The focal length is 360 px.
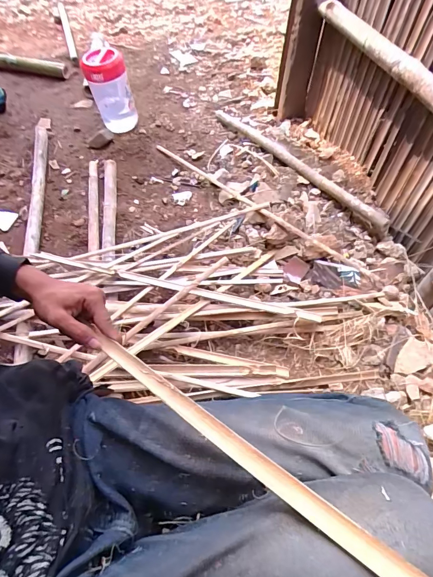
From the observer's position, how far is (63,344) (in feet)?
2.91

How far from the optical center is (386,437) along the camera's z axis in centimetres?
38.7

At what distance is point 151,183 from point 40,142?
49.1 centimetres

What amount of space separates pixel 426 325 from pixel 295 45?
1.09m

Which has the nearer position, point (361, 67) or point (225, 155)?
point (361, 67)

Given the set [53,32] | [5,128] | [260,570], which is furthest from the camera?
[53,32]

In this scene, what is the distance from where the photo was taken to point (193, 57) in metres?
2.04

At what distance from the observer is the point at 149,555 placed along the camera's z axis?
351 millimetres

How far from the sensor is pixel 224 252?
1.08 m

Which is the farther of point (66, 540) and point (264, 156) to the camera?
point (264, 156)

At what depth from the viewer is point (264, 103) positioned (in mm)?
1643

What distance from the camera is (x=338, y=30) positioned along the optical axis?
3.821ft

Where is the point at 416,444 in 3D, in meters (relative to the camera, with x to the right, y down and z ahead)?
(0.211, 0.165, 0.383)

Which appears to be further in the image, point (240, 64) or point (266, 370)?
point (240, 64)

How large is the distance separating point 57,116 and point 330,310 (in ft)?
4.77

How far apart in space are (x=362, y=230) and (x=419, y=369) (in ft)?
1.46

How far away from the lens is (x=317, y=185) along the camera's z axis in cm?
117.8

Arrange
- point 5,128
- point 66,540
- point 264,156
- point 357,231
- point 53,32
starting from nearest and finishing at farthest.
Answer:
point 66,540
point 357,231
point 264,156
point 5,128
point 53,32

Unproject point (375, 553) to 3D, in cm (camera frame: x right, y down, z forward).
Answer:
(12.1, 20.3, 27.7)

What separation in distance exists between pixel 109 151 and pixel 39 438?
4.288 feet

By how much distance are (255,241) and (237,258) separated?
8.4cm

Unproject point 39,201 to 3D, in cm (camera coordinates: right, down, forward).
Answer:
(-59.4, -29.3, 121.8)

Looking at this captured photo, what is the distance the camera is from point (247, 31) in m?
2.10
